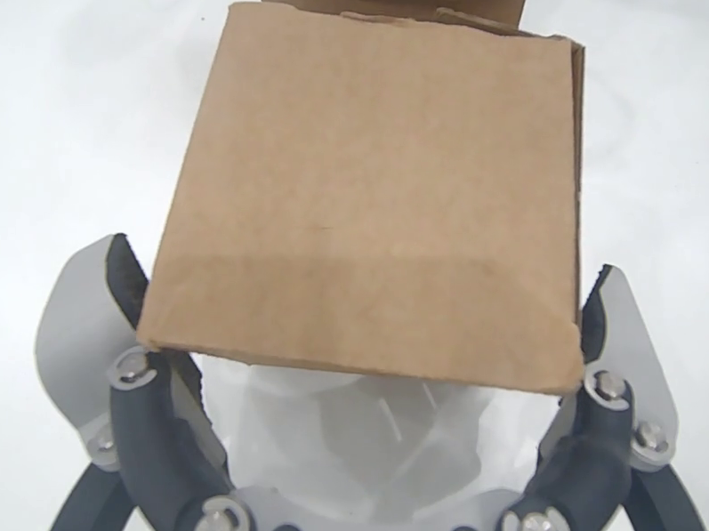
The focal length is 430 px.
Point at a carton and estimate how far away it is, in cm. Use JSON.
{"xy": [381, 197], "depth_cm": 8.4}
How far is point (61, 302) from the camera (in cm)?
8.6
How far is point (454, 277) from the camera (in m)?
0.080
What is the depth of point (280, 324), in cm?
7.6
